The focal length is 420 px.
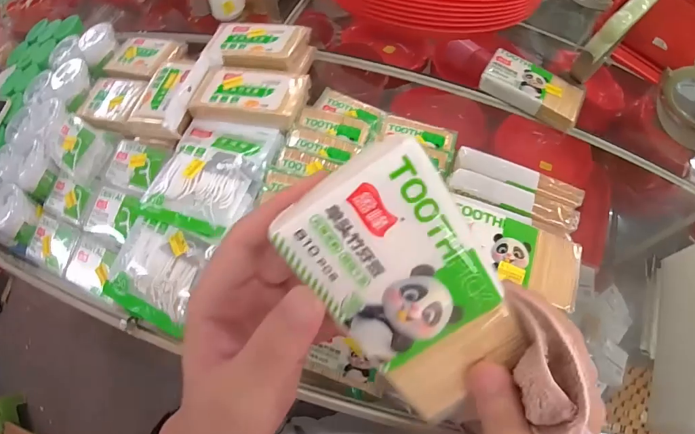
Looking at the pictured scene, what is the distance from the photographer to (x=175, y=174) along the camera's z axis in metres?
0.422

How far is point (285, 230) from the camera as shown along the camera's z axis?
0.157 metres

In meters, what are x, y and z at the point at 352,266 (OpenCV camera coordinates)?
(0.002, 0.019, 0.162)

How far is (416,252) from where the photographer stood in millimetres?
161

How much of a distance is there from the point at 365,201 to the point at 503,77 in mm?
415

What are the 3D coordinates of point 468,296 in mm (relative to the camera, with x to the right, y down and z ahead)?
(51, 33, 169)

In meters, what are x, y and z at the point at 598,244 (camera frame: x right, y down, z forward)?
(0.480, 0.041, 0.702)

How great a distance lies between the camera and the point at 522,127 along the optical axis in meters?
0.717

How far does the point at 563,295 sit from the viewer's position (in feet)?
1.007

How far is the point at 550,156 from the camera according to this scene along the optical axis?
2.358 ft

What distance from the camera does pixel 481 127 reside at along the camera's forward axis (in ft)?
2.507

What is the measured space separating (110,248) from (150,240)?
0.058m

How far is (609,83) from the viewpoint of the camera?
2.580 feet

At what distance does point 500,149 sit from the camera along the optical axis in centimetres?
73.2
